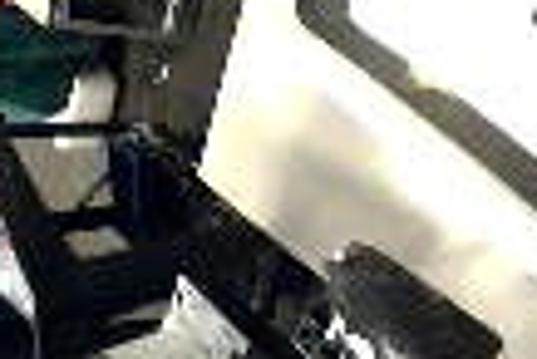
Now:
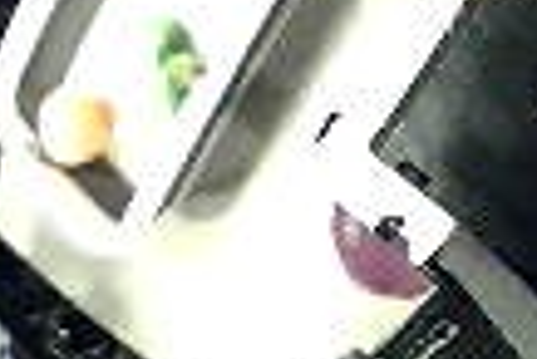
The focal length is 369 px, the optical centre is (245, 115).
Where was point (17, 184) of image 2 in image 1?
[258, 119]
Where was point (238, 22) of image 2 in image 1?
out of view
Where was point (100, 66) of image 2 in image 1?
out of view
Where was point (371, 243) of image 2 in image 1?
out of view
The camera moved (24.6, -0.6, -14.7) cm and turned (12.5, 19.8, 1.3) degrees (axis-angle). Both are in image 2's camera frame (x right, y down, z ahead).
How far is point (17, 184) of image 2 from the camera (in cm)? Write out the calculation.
Same point in image 1: (258, 119)
Lens distortion: too large to triangulate
Estimated depth: about 56.7 cm
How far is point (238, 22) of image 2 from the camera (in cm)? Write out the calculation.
Same point in image 1: out of view, so can't triangulate
Estimated depth: about 27.0 cm
